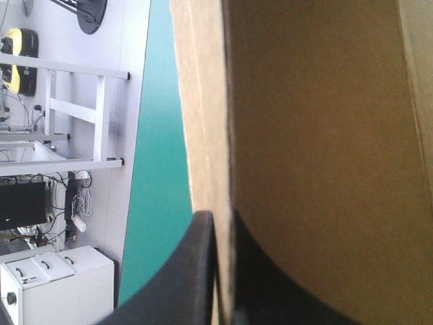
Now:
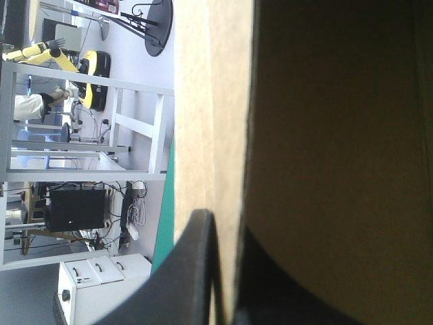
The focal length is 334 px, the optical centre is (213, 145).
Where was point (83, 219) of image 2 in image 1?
[21, 215]
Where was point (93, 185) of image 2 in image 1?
[30, 177]
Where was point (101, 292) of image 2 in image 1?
[51, 289]
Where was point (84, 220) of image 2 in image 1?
[22, 216]
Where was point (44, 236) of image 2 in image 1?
out of view
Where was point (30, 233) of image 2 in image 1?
out of view
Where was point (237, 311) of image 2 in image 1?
on the gripper
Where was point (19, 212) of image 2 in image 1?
out of view
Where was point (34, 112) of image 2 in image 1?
out of view
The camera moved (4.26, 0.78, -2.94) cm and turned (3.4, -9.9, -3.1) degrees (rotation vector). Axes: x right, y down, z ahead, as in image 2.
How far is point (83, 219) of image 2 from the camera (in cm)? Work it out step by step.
Match in image 1: (21, 215)
Lens distortion: small
Without the rotation = (21, 215) rotated by (-3.4, 9.9, 3.1) degrees = (86, 221)
Shift in x = 86 - 83 = 3 px, too small to triangulate
Depth by eye ≈ 245.3 cm
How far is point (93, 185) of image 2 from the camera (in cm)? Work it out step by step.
Match in image 1: (30, 177)
Lens distortion: small
Without the rotation = (30, 177) rotated by (-3.4, 9.9, 3.1) degrees = (96, 186)
Shift in x = 96 - 93 = 3 px, too small to triangulate
Depth by eye ≈ 256.6 cm
